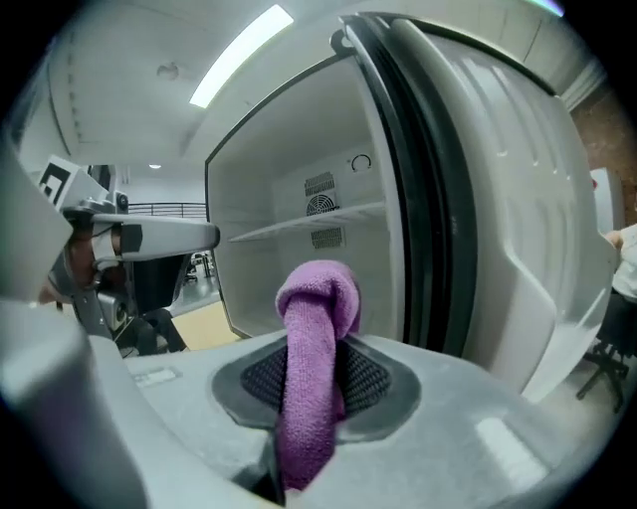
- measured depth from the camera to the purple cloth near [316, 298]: 7.7 centimetres
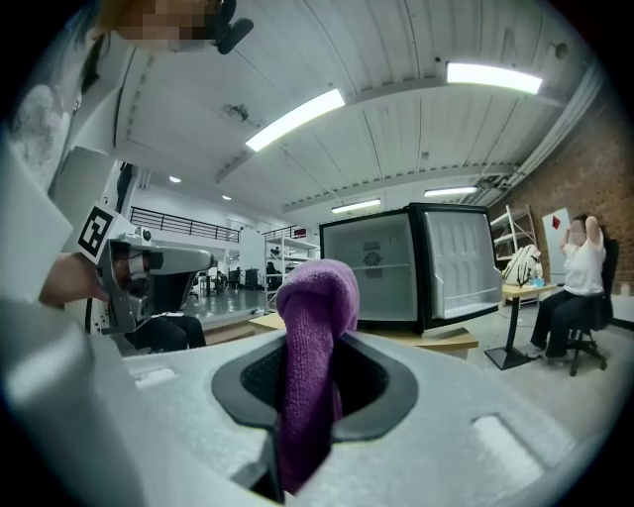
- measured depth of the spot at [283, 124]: 126.2 centimetres
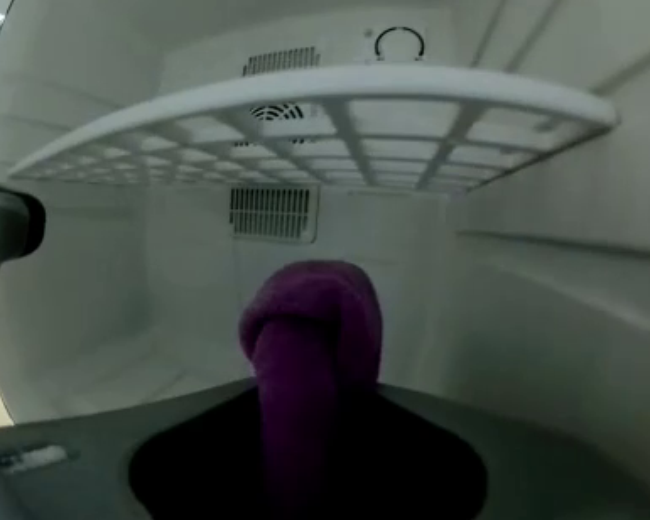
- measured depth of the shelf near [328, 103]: 6.2 centimetres
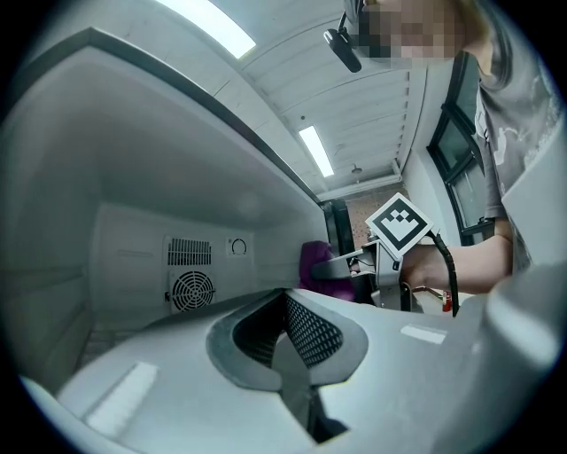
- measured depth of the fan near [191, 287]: 21.0 centimetres
